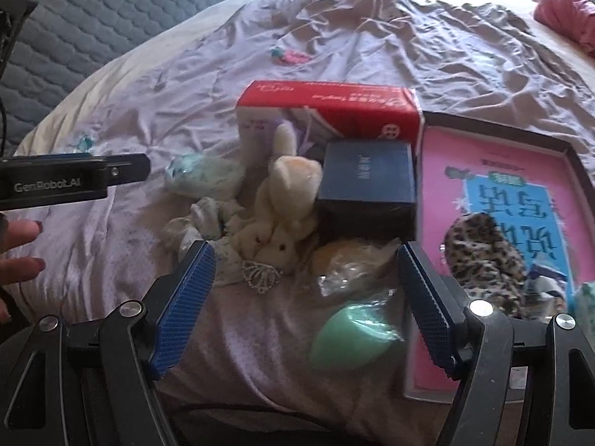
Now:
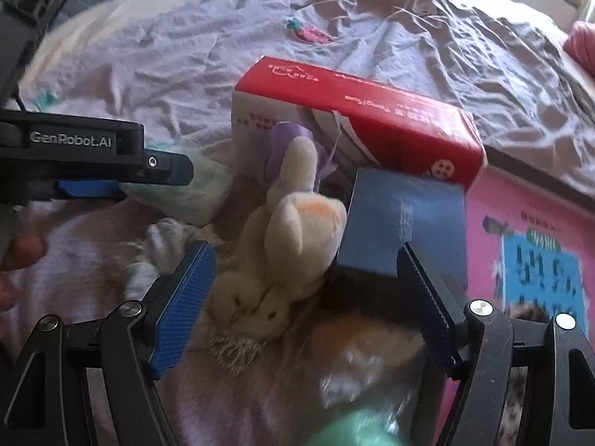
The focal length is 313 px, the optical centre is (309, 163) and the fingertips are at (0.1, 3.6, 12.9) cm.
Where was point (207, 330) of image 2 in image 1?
[239, 266]
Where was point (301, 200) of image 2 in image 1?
[285, 158]
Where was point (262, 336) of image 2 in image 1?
[278, 266]
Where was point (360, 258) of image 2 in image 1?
[333, 194]
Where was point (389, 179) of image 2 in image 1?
[352, 145]
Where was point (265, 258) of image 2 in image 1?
[272, 208]
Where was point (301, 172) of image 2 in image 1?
[285, 145]
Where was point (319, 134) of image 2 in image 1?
[296, 123]
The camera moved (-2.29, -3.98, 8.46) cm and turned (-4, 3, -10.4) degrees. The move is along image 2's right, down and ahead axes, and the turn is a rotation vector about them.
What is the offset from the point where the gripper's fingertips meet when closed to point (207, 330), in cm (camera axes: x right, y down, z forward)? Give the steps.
Same point in image 1: (239, 266)
Lens distortion: too large to triangulate
Estimated depth ≈ 14.6 cm
Right of the camera ≈ -5.5 cm
Down from the camera ≈ 9.1 cm
Offset = (right, down, depth) - fingertips = (-5.5, 9.1, 14.6) - (0.1, 3.6, 12.9) = (-5.6, 5.5, 1.7) cm
Between the fingers? no
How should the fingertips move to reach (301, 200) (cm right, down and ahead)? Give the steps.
Same point in image 1: (285, 158)
Lens distortion: small
Without the rotation = (285, 158) rotated by (4, -3, 10.4) degrees = (272, 130)
Disparity in y = 130 - 200 = -70 px
Pixels from centre = 130 - 163 = -33 px
Depth = (focal length · move down - pixels from centre · move ahead) / disparity = (313 · (-3.98) - (-33) · 8.46) / (-70) = (-1245.74 - (-279.18)) / (-70) = -966.56 / (-70) = 13.8 cm
Right of the camera = (x - centre x) · depth / focal length = (301 - 309) · 13.8 / 313 = -0.4 cm
Down from the camera = (y - centre y) · depth / focal length = (200 - 163) · 13.8 / 313 = 1.6 cm
Offset = (right, down, depth) - fingertips = (-0.4, 1.6, 13.8) - (0.1, 3.6, 12.9) = (-0.5, -2.0, 0.9) cm
Between the fingers? maybe
